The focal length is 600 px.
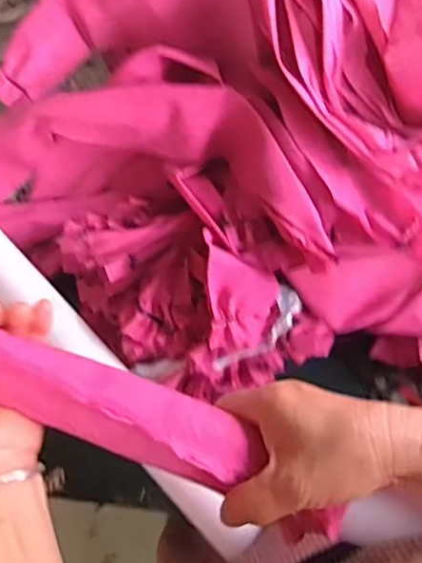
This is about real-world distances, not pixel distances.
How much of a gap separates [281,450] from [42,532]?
0.482ft

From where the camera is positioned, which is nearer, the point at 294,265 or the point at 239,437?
the point at 239,437

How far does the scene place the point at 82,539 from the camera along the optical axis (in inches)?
47.94

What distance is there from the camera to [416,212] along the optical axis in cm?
51.6

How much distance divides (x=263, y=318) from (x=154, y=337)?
101 mm

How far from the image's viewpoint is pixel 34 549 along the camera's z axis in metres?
0.363

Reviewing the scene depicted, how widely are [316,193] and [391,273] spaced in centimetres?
10.3

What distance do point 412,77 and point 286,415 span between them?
0.315 m

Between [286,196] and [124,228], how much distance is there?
6.45 inches

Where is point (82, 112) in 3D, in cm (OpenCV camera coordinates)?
(-12.8, -16.9, 58.2)

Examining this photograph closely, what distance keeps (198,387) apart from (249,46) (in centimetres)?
35.5

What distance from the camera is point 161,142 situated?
588 millimetres

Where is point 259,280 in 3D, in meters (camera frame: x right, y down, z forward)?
(0.043, -0.003, 0.539)

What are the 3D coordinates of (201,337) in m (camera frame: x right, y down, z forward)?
(-0.008, 0.049, 0.566)

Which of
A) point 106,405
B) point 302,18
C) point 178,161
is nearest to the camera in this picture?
point 106,405

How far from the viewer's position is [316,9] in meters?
0.528

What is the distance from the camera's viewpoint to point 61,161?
2.135ft

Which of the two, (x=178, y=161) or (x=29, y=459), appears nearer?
(x=29, y=459)

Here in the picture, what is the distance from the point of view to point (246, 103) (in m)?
0.549

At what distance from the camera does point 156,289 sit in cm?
56.1

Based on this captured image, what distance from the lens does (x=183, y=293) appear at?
0.556 m

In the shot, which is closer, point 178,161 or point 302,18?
point 302,18

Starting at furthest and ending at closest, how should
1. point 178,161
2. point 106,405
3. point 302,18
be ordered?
point 178,161 > point 302,18 > point 106,405
